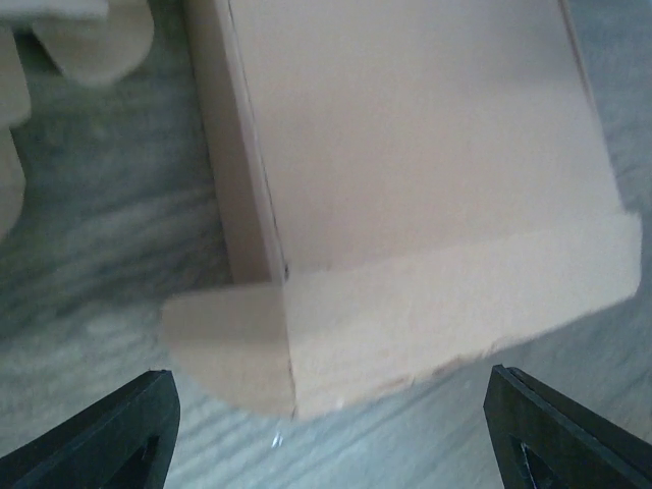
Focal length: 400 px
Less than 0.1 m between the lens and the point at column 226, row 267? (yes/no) No.
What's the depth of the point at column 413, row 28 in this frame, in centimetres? Approximately 21.6 cm.
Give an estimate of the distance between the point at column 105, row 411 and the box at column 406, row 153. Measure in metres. Approximately 0.166 m.
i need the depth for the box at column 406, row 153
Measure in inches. Approximately 7.7 in.
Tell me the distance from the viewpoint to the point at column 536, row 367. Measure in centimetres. Approximately 29.7 cm.
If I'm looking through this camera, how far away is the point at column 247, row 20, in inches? Approximately 6.8 in.
